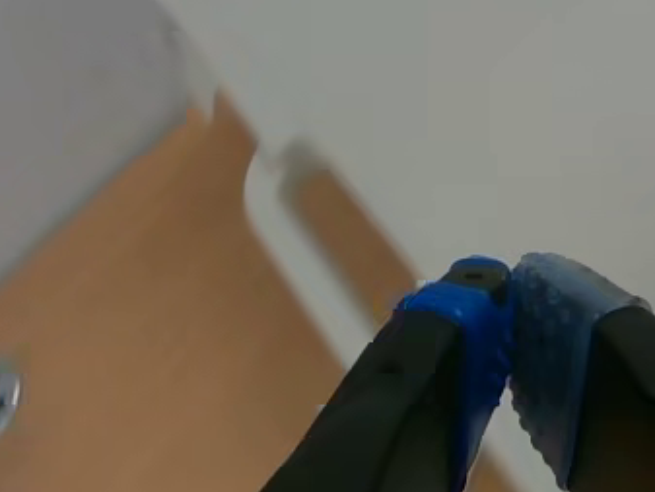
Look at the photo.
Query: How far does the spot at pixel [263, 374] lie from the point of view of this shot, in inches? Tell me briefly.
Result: The z-distance from the camera to the spot at pixel [263, 374] is 22.6 inches.
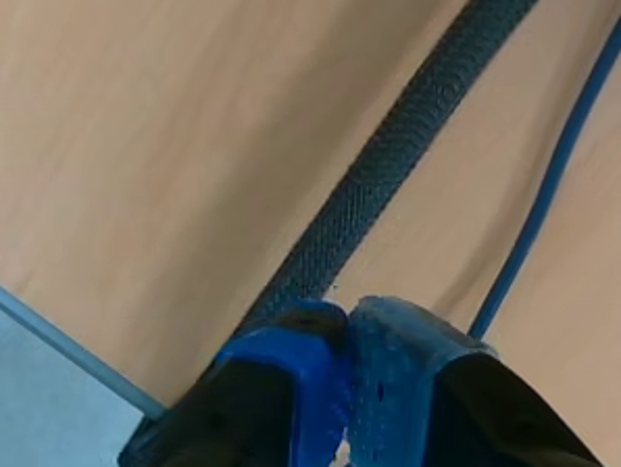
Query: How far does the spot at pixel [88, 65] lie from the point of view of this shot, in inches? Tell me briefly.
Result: The z-distance from the camera to the spot at pixel [88, 65] is 9.8 inches.
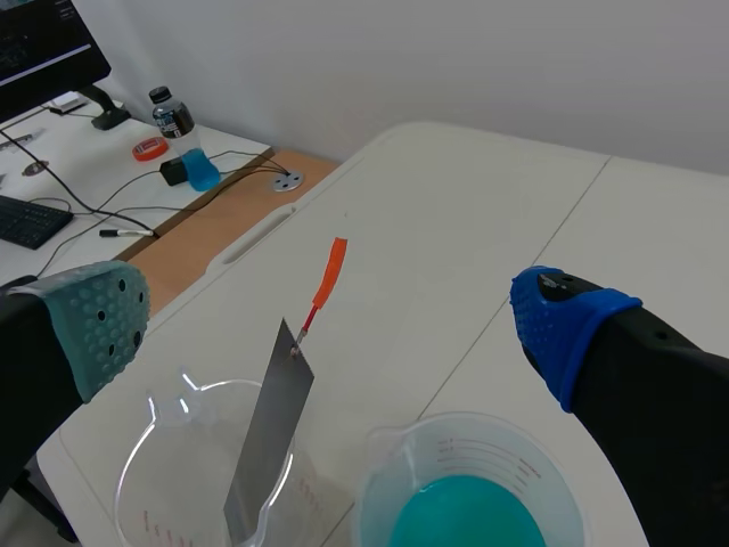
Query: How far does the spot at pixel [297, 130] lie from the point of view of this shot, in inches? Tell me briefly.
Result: The z-distance from the camera to the spot at pixel [297, 130] is 39.2 inches.
